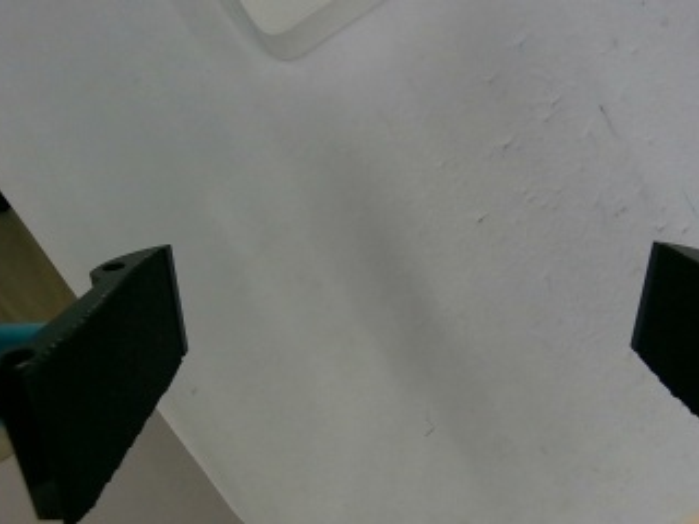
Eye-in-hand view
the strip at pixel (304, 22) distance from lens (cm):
17
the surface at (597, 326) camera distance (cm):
21
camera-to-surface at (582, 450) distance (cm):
21
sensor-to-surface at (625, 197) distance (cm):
20
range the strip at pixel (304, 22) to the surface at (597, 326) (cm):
18
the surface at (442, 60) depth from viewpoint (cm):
20
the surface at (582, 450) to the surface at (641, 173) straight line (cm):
13
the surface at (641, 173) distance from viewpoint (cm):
20
